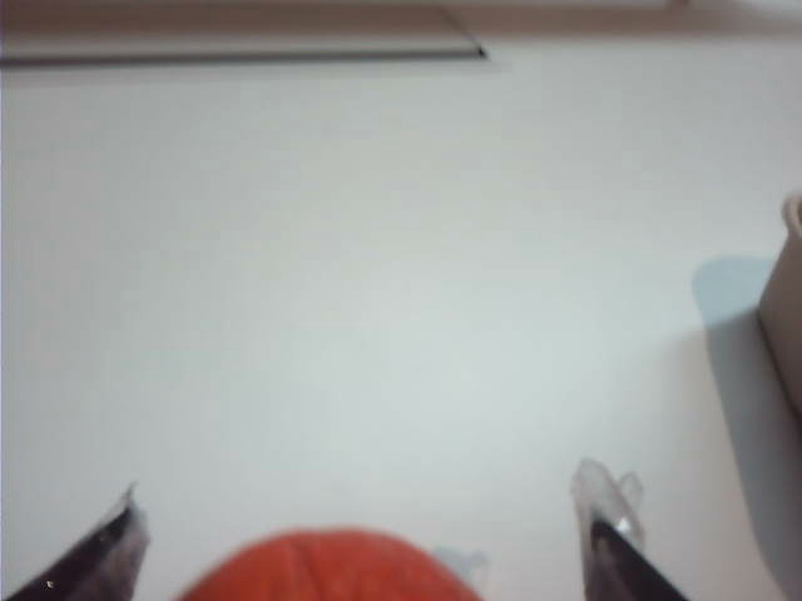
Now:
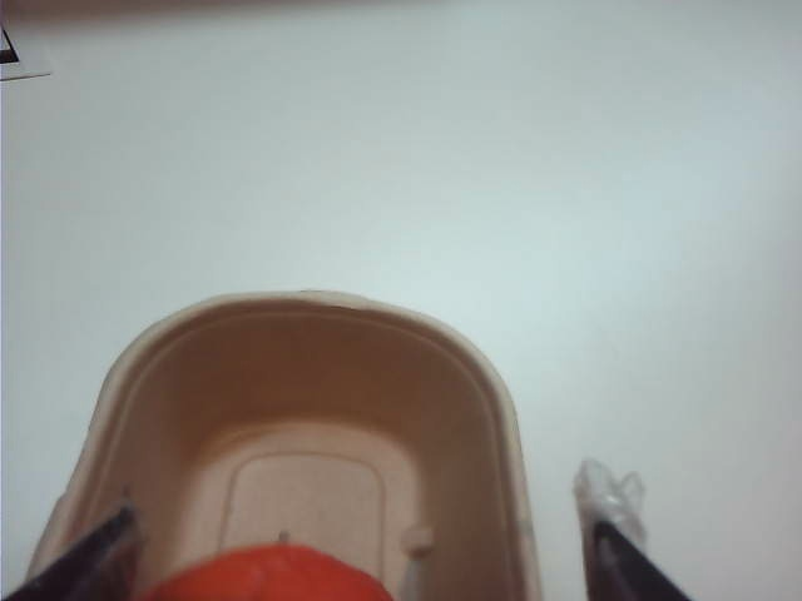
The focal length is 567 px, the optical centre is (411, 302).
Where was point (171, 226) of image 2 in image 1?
[650, 171]
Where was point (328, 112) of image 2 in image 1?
[715, 110]
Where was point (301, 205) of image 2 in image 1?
[732, 170]
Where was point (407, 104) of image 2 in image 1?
[770, 111]
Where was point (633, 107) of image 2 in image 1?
out of view
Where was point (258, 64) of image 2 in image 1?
[646, 73]
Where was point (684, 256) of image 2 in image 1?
out of view
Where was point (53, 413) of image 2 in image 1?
[645, 271]
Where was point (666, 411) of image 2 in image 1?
out of view
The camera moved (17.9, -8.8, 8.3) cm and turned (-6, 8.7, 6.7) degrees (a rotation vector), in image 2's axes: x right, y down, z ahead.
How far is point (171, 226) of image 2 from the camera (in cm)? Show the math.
Match in image 1: (650, 171)
Lens distortion: small
Without the rotation = (650, 171) rotated by (6, -8.7, -6.7) degrees = (540, 93)
Shift in x = 540 - 171 = 369 px
Pixels from centre = 540 - 411 = 129 px
Depth = (focal length * move right - pixels from centre * move ahead) / shift = (567 * 17.9 - 129 * 8.3) / 369 = (10149.3 - 1070.7) / 369 = 9078.6 / 369 = 24.6 cm
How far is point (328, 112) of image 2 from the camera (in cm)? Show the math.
Match in image 1: (715, 110)
Lens distortion: small
Without the rotation = (715, 110) rotated by (6, -8.7, -6.7) degrees = (596, 27)
Shift in x = 596 - 328 = 268 px
Pixels from centre = 596 - 411 = 185 px
Depth = (focal length * move right - pixels from centre * move ahead) / shift = (567 * 17.9 - 185 * 8.3) / 268 = (10149.3 - 1535.5) / 268 = 8613.8 / 268 = 32.1 cm
